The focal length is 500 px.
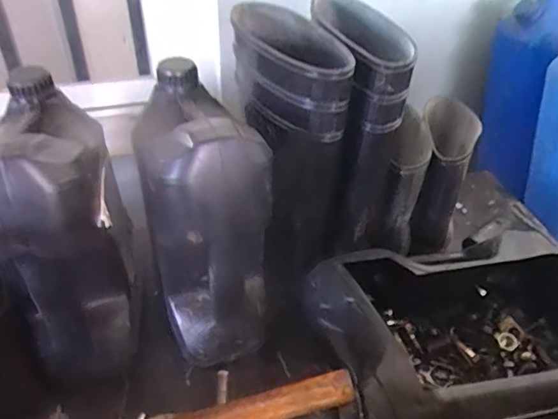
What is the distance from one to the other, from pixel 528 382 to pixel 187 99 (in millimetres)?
460

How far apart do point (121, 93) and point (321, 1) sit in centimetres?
55.3

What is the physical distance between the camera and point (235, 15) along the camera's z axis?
60.5 centimetres

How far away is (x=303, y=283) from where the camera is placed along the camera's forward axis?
2.047 feet

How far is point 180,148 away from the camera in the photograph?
448mm

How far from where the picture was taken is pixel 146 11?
1.01 meters

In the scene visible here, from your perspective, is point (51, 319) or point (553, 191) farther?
point (553, 191)

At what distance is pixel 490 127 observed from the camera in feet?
3.40

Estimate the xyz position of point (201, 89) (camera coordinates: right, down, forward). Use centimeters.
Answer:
(-8.9, -13.7, 57.2)

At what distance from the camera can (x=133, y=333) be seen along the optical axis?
0.62m

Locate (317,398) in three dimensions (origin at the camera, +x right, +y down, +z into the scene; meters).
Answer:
(0.038, 0.186, 0.490)

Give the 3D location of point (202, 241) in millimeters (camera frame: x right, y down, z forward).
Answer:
(-73, 31, 475)

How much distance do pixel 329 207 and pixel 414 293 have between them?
0.23 meters

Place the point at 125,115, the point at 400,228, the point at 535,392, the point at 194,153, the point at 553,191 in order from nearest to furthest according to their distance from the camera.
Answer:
the point at 194,153 → the point at 535,392 → the point at 400,228 → the point at 553,191 → the point at 125,115

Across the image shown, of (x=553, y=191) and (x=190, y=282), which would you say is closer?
(x=190, y=282)

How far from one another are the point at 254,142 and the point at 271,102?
3.97 inches

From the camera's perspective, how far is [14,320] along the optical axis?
557 mm

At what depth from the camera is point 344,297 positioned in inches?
22.81

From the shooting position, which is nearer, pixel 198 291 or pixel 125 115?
pixel 198 291

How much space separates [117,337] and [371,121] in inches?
15.66

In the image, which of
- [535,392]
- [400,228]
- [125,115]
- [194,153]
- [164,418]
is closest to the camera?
[194,153]

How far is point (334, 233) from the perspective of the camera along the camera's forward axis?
63.3cm

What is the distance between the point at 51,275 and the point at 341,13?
445 mm
